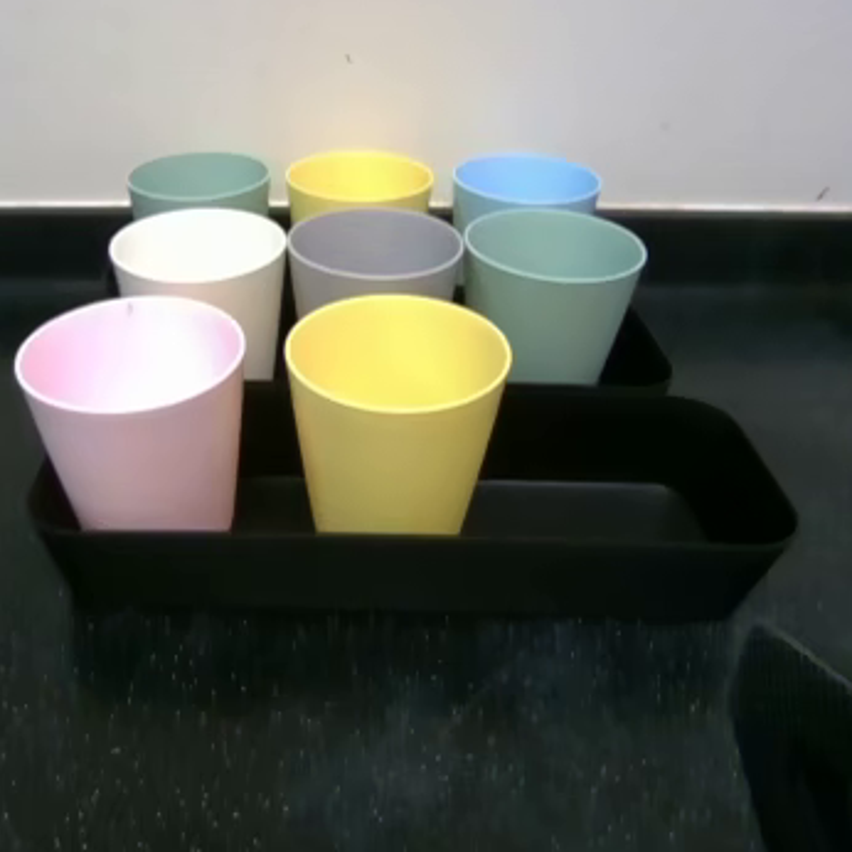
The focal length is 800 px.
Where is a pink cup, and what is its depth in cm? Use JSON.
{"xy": [134, 414], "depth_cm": 24.7}
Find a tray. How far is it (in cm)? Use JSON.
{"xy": [392, 574], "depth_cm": 26.9}
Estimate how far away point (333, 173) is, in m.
0.447
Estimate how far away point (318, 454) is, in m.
0.274
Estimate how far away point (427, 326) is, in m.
0.302
